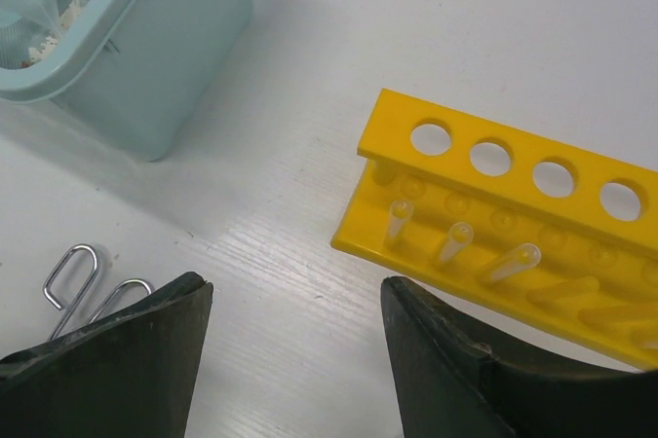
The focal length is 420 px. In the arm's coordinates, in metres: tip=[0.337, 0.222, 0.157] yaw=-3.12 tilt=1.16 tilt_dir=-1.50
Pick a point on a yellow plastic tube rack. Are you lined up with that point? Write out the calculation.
Yellow plastic tube rack: at (627, 306)
Spot straight below the gripper: (322, 318)
Gap right in the picture ≈ 0.176 m
Gap up in the picture ≈ 0.002 m
Picture right, in the arm's axes = (cos(yaw), sin(yaw)) = (cos(-3.12), sin(-3.12)) = (-1.000, -0.022)
Picture up, in the arm's axes = (-sin(yaw), cos(yaw)) = (0.022, -1.000)
Move = gap right × picture right + gap up × picture up = 0.176 × (-1.000, -0.022) + 0.002 × (0.022, -1.000) = (-0.176, -0.006) m
Goal = tip + move = (0.337, 0.222) + (-0.176, -0.006) = (0.161, 0.216) m
Distance to move = √((-0.176)² + (-0.006)²) = 0.176 m
Lined up (within 0.02 m)? 0.176 ≥ 0.02, so no
